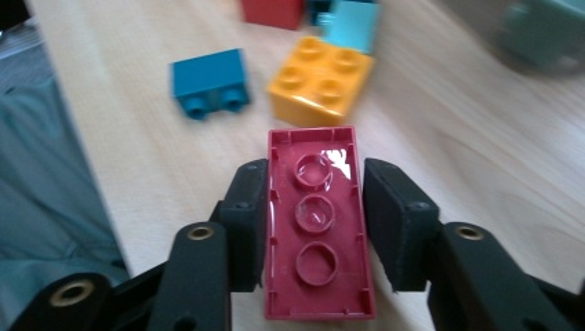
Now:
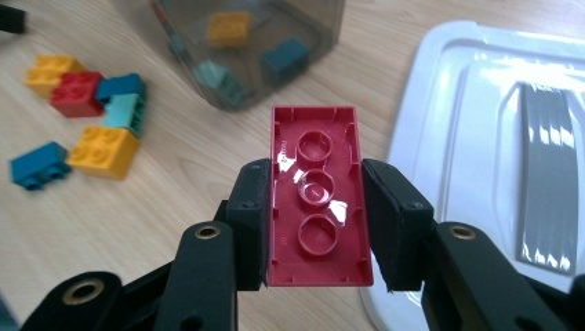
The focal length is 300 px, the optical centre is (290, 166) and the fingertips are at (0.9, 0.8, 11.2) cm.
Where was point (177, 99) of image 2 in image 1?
[424, 34]
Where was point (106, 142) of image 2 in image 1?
[339, 71]
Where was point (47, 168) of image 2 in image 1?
[225, 90]
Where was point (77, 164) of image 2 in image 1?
[285, 96]
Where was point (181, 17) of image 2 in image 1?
out of view
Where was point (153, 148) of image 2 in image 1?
[388, 101]
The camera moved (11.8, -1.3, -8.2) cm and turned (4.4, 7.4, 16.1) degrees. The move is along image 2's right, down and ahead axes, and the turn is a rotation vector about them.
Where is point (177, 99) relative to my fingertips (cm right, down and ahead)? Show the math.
Match in image 1: (424, 34)
Lens distortion: small
Without the rotation = (424, 34) rotated by (-4.4, -7.4, -16.1) degrees = (342, 41)
Parallax in x = 342 - 177 = 165 px
Pixels from centre = 342 - 290 = 52 px
Depth = (focal length × move right - pixels from centre × move ahead) / parallax = (300 × 11.8 - 52 × (-8.2)) / 165 = (3540 - (-426.4)) / 165 = 3966.4 / 165 = 24.0 cm
Right of the camera = (x - centre x) × depth / focal length = (177 - 290) × 24.0 / 300 = -9.0 cm
Down from the camera = (y - centre y) × depth / focal length = (99 - 166) × 24.0 / 300 = -5.4 cm
From the fingertips = (right, down, depth) - fingertips = (-9.0, -5.4, 24.0) - (0.9, 0.8, 11.2) = (-9.9, -6.2, 12.8) cm
Is that point where the fingertips would close? no
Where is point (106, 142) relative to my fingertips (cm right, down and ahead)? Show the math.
Match in image 1: (339, 71)
Lens distortion: small
Without the rotation = (339, 71) rotated by (-4.4, -7.4, -16.1) degrees = (276, 92)
Parallax in x = 276 - 106 = 170 px
Pixels from centre = 276 - 290 = -14 px
Depth = (focal length × move right - pixels from centre × move ahead) / parallax = (300 × 11.8 - (-14) × (-8.2)) / 170 = (3540 - 114.8) / 170 = 3425.2 / 170 = 20.1 cm
Right of the camera = (x - centre x) × depth / focal length = (106 - 290) × 20.1 / 300 = -12.3 cm
Down from the camera = (y - centre y) × depth / focal length = (142 - 166) × 20.1 / 300 = -1.6 cm
From the fingertips = (right, down, depth) - fingertips = (-12.3, -1.6, 20.1) - (0.9, 0.8, 11.2) = (-13.2, -2.4, 8.9) cm
Is that point where the fingertips would close? no
